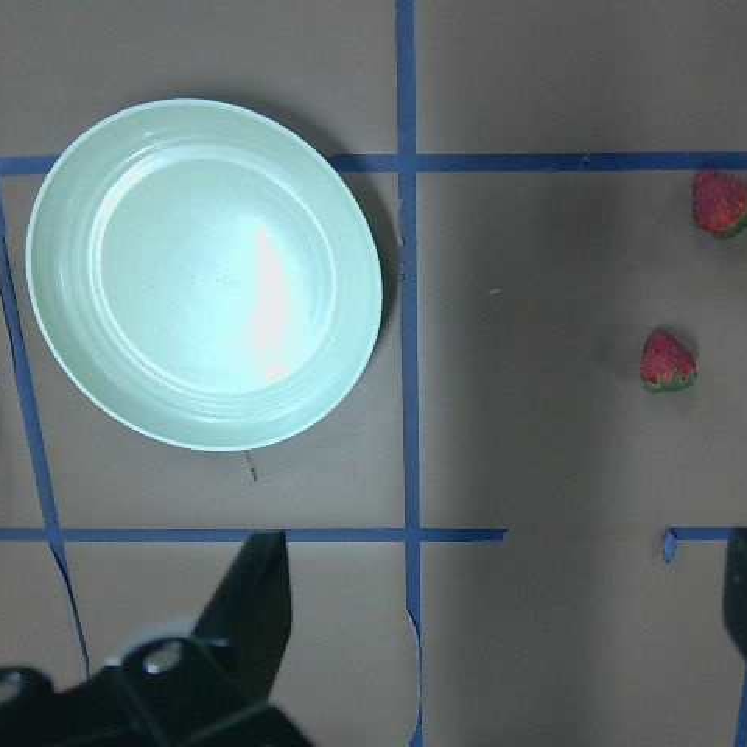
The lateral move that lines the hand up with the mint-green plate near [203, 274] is 0.162 metres to the left.
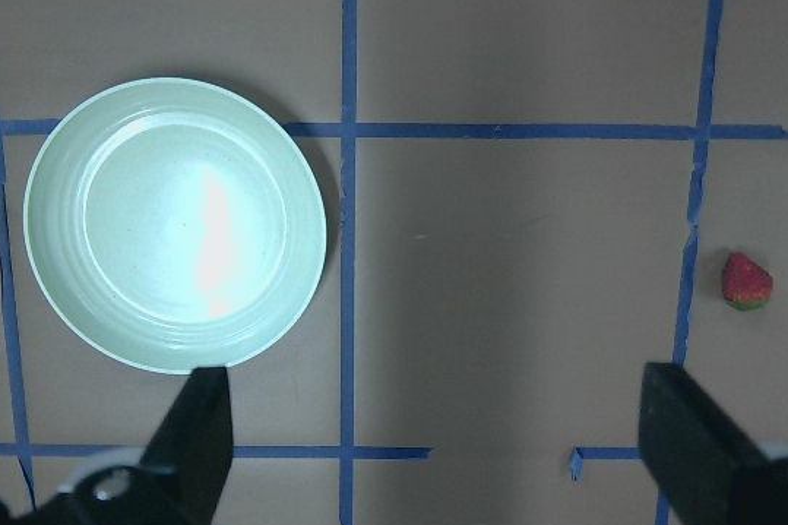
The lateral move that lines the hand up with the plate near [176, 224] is 0.160 metres to the left.
